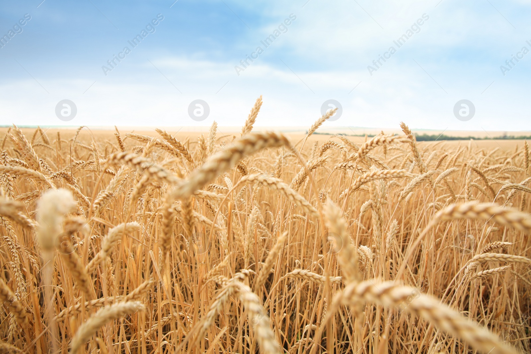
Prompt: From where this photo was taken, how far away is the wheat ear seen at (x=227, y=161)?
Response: 18.4 cm

